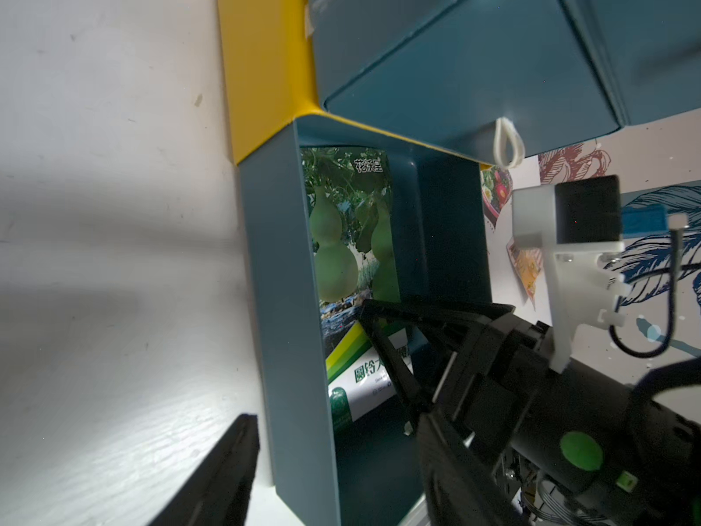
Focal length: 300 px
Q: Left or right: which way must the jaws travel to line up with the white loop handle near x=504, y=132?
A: Right
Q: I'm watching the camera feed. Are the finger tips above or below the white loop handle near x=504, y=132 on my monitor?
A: Below
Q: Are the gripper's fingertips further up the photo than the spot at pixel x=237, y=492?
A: Yes
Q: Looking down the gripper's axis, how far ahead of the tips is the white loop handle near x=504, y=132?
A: 9.1 cm
